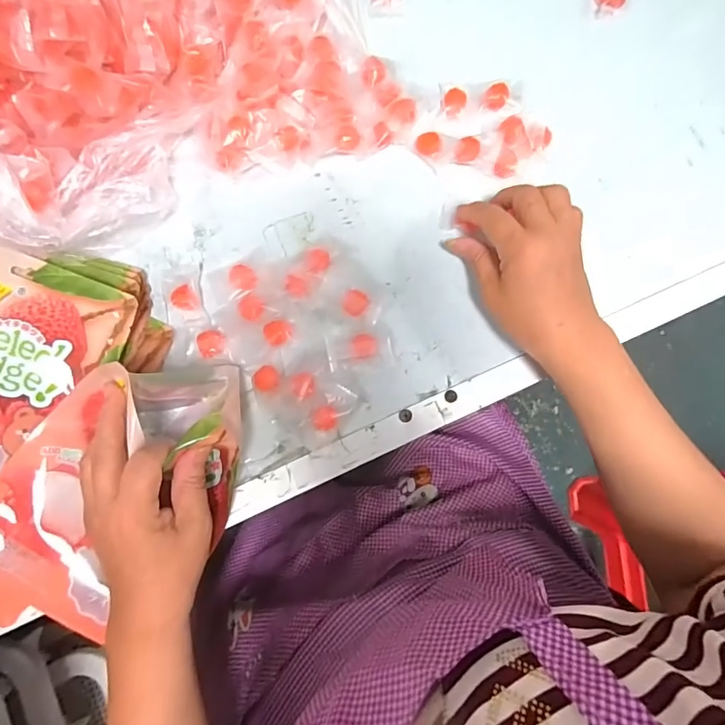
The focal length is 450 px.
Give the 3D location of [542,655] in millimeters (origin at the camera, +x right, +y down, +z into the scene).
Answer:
(83, 135, 213)

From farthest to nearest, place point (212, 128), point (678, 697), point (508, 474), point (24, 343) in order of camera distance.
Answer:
point (508, 474) > point (212, 128) > point (24, 343) > point (678, 697)

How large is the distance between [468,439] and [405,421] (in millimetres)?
93

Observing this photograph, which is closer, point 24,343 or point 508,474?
point 24,343

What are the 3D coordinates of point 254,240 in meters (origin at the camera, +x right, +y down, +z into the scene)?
(-0.089, -0.100, 0.370)

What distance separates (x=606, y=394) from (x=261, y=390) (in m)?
0.245

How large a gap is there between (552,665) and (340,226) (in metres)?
0.317

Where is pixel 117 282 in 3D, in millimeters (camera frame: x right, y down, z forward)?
(-182, -59, 334)

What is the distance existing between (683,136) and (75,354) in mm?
532

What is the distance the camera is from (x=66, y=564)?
0.318m

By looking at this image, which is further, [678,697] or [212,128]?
[212,128]

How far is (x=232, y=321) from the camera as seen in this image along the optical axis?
351 millimetres

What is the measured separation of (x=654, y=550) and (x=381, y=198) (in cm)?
33.6

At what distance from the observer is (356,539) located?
1.349 feet

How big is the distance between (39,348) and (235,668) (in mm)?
293

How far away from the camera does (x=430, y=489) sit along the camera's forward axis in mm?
412

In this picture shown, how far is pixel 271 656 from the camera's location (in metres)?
0.354

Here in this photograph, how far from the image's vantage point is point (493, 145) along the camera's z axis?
0.375m

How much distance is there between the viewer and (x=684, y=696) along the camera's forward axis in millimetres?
186

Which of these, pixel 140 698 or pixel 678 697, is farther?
pixel 140 698

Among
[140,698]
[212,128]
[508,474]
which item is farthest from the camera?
[508,474]

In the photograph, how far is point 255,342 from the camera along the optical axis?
35.9 centimetres

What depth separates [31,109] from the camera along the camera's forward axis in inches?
12.45
